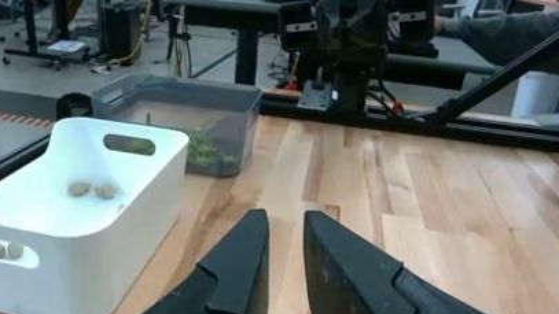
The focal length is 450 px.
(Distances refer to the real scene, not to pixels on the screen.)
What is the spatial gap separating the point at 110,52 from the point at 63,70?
0.47 meters

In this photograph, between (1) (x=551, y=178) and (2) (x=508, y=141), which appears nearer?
(1) (x=551, y=178)

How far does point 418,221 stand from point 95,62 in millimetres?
4454

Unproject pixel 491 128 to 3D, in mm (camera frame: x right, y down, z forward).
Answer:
(344, -47, 751)

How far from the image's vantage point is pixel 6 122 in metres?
2.86

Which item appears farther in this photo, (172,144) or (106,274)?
(172,144)

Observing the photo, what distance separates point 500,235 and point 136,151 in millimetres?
382

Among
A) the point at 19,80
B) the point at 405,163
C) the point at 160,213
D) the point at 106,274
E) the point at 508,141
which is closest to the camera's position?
the point at 106,274

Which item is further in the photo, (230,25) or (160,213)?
(230,25)

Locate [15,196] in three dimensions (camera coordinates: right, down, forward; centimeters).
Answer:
(-23.2, 3.5, 37.3)

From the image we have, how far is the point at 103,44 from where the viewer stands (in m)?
4.15

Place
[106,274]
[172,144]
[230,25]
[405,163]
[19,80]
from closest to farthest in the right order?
1. [106,274]
2. [172,144]
3. [405,163]
4. [230,25]
5. [19,80]

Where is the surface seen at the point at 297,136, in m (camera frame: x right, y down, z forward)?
(0.025, -0.031, 0.677)

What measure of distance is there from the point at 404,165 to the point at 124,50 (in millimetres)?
4031

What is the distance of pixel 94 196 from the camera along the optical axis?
449mm

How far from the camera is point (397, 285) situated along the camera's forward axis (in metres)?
0.07

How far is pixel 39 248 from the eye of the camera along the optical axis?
0.849 ft

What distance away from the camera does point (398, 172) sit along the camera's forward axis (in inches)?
23.36

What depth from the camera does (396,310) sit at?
63 mm

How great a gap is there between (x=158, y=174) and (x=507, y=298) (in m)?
0.30

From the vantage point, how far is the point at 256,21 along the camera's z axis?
106.6cm

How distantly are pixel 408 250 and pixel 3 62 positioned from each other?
4.82 m

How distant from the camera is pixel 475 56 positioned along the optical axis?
1.10 m
